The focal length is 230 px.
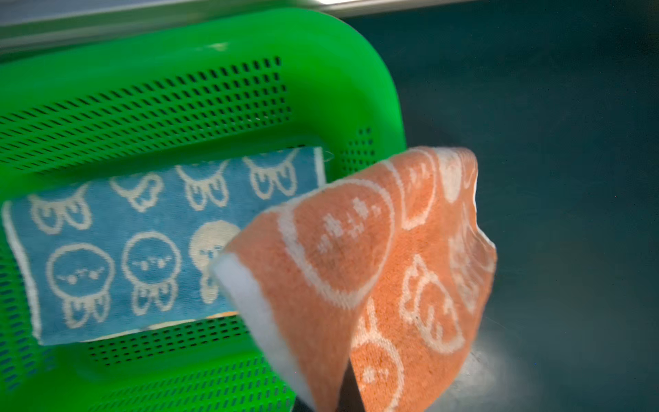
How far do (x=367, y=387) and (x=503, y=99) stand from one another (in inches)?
11.07

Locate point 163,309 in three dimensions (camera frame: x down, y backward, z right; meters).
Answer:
(0.077, -0.200, -0.142)

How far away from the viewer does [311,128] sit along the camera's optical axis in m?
0.22

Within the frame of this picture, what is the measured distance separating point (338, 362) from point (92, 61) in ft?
0.64

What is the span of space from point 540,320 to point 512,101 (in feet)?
0.74

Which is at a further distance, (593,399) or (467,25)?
(593,399)

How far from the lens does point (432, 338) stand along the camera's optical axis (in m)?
0.14

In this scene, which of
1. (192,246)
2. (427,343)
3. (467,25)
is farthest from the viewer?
(467,25)

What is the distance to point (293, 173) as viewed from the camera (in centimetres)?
19.5

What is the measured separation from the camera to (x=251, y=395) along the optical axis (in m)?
0.20

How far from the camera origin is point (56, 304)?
0.20m

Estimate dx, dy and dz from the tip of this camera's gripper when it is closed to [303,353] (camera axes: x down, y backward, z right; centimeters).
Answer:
(-1.2, 2.5, -0.6)

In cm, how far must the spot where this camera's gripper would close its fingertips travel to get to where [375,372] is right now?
4.6

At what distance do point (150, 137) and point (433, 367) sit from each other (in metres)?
0.27

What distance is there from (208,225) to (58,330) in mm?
157

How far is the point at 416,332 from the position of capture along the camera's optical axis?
139 millimetres

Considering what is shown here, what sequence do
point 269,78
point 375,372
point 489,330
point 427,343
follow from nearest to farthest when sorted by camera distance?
point 375,372 < point 427,343 < point 269,78 < point 489,330

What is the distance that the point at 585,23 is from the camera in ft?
0.77

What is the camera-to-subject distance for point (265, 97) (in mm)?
181

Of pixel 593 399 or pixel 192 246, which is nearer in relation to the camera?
pixel 192 246

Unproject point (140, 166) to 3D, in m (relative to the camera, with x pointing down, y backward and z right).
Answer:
(-0.044, -0.223, -0.181)

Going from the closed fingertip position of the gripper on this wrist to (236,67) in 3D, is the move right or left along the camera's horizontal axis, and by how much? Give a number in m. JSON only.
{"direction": "left", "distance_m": 0.059}

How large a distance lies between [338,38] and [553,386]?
39.7cm

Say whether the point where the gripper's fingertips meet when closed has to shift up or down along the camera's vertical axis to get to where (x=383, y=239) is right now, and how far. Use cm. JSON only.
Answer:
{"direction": "up", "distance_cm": 4.1}

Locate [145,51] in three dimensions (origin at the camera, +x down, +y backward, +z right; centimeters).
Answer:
(-8.8, -13.3, -10.5)

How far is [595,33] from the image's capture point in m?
0.24

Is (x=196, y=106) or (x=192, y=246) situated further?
(x=192, y=246)
